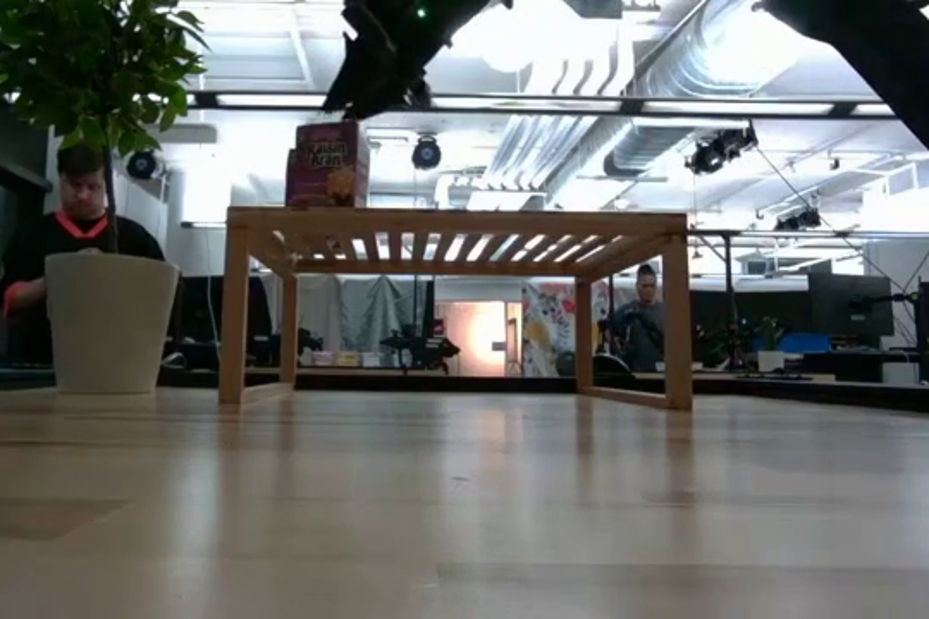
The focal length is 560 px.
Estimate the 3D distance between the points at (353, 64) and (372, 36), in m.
0.065
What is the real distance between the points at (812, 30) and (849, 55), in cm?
3.6
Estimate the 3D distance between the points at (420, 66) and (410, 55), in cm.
2.3
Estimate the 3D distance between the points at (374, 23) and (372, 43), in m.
0.018
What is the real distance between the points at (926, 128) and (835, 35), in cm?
9.9
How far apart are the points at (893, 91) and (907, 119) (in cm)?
2.4
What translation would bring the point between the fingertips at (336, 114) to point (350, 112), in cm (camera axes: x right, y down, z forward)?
1.3, -1.0, 2.2
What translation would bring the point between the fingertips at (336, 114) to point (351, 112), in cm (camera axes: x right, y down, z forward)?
1.6, -0.9, 2.1
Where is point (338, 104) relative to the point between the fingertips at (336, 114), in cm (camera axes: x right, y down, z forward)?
0.5, 0.2, -3.6
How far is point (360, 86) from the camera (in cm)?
56.6
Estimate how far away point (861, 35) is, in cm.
42.1
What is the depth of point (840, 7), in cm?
42.1
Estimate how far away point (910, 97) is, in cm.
41.1
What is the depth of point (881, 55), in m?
0.414
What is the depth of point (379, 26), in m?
0.504
